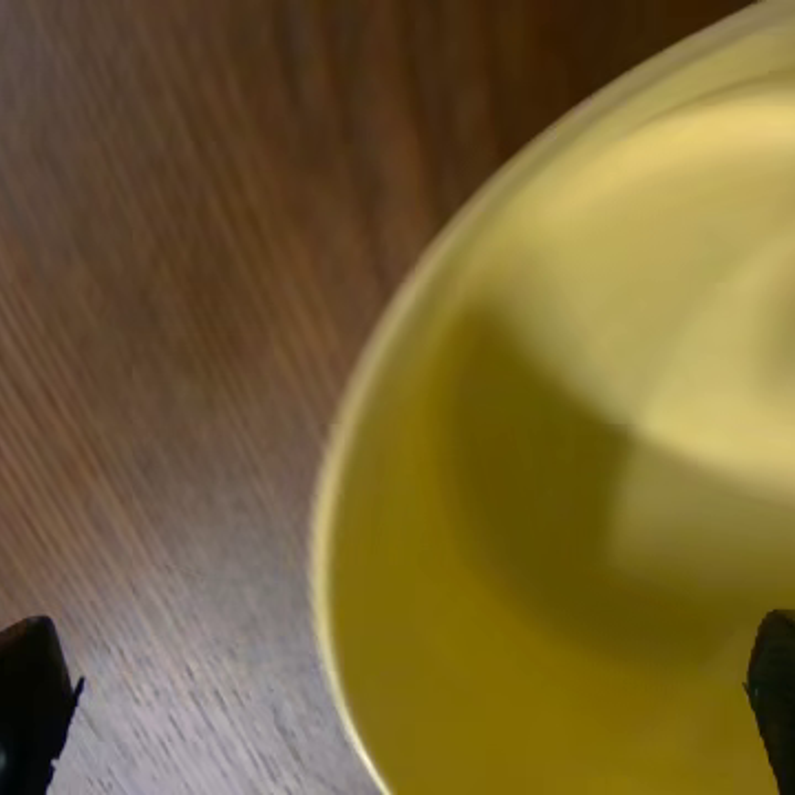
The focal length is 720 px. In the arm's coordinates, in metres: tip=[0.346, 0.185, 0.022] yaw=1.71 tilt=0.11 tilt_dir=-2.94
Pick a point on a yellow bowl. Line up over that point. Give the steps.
Yellow bowl: at (535, 661)
Spot straight below the gripper: (409, 652)
Gap right in the picture ≈ 0.021 m
Gap up in the picture ≈ -0.020 m
Picture right, in the arm's axes = (cos(yaw), sin(yaw)) = (cos(1.71), sin(1.71)) = (-0.139, 0.990)
Picture up, in the arm's axes = (-sin(yaw), cos(yaw)) = (-0.990, -0.139)
Move = gap right × picture right + gap up × picture up = 0.021 × (-0.139, 0.990) + (-0.020) × (-0.990, -0.139) = (0.017, 0.024) m
Goal = tip + move = (0.346, 0.185) + (0.017, 0.024) = (0.363, 0.209) m
Distance to move = √(0.017² + 0.024²) = 0.029 m
Lined up to begin with (within 0.02 m)? 0.029 ≥ 0.02, so no
